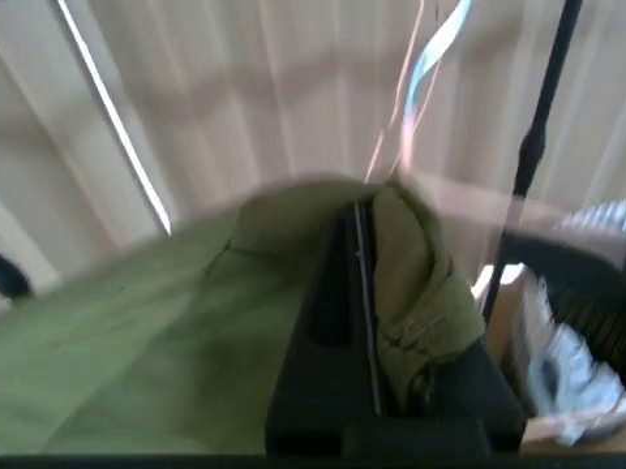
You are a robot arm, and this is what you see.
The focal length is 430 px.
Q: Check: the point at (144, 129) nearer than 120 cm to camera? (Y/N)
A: Y
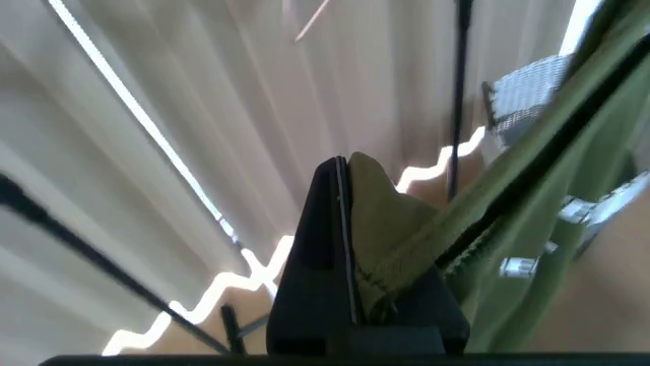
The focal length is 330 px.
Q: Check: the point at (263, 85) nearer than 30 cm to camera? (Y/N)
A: N
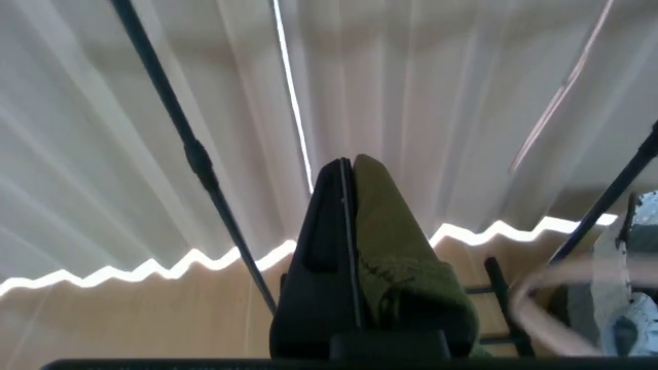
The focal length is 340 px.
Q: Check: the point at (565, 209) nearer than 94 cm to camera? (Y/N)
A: N
